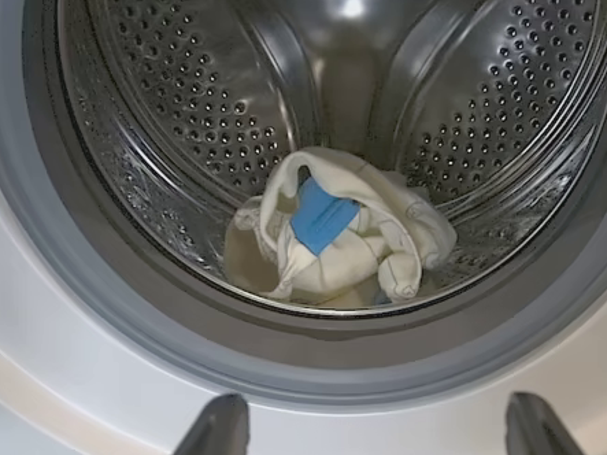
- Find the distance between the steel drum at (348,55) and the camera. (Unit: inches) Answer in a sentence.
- The z-distance from the camera to the steel drum at (348,55) is 25.9 in.
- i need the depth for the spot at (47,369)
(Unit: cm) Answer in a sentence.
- Along the camera's viewing axis, the spot at (47,369) is 39.6 cm out.
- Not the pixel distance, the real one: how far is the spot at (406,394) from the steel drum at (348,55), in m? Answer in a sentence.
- A straight line from the spot at (406,394) to the steel drum at (348,55) would be 0.380 m long.
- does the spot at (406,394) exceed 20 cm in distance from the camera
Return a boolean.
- True
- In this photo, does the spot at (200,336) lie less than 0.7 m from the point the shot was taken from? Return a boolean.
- True
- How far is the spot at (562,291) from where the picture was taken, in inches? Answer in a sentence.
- Relative to the camera, the spot at (562,291) sits at a depth of 13.2 in.
